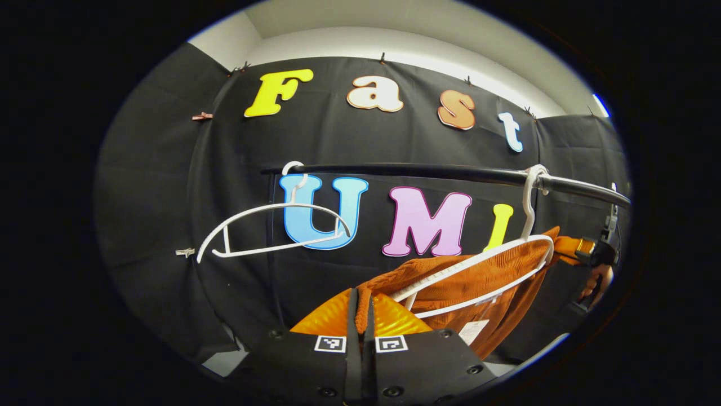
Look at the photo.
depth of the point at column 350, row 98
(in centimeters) Approximately 62.7 cm
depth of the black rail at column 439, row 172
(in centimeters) Approximately 18.3 cm
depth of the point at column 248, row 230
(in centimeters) Approximately 63.8 cm
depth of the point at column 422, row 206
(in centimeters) Approximately 64.1 cm
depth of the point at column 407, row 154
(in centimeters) Approximately 67.5 cm
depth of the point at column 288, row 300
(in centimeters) Approximately 64.7 cm
